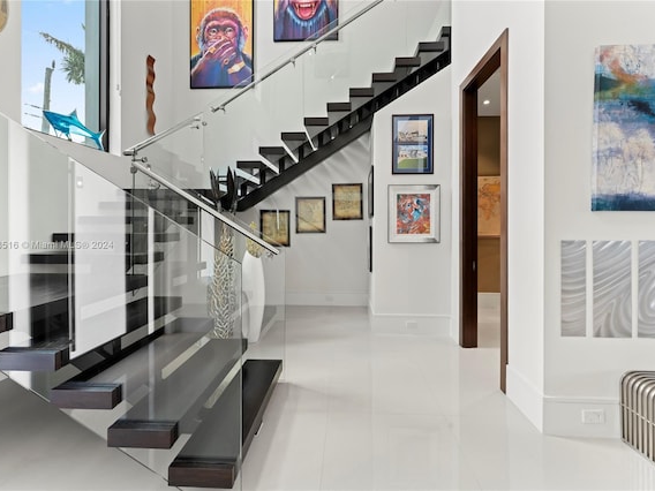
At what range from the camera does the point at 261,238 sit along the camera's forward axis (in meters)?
4.02

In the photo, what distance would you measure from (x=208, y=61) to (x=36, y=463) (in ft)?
23.2

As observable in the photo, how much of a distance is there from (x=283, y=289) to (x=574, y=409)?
2.74 meters

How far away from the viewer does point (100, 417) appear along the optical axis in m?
2.04

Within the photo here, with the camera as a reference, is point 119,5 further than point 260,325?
Yes

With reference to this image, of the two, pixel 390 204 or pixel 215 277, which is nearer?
pixel 215 277

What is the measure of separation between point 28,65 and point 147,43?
2.64 meters

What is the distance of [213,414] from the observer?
2102mm

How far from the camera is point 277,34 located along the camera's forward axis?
7626mm

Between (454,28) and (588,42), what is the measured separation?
9.37 feet

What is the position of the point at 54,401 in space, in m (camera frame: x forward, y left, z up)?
(2.09, 1.34, -0.77)

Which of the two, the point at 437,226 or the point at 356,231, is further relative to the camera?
the point at 356,231

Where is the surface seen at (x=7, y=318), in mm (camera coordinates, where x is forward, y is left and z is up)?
(2329, 1747, -400)

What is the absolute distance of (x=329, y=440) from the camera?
2594 millimetres

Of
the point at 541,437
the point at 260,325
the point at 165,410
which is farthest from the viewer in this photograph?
the point at 260,325

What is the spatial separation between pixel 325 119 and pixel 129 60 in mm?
3123

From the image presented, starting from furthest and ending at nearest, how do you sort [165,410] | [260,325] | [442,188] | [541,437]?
[442,188]
[260,325]
[541,437]
[165,410]

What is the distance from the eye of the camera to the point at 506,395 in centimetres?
330

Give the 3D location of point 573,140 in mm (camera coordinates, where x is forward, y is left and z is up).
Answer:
(2698, -1596, 683)

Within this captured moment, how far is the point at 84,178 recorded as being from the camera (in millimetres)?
3004

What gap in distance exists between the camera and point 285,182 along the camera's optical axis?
6762mm

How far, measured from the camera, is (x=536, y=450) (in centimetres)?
248

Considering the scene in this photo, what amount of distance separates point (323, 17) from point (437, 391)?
22.2 feet
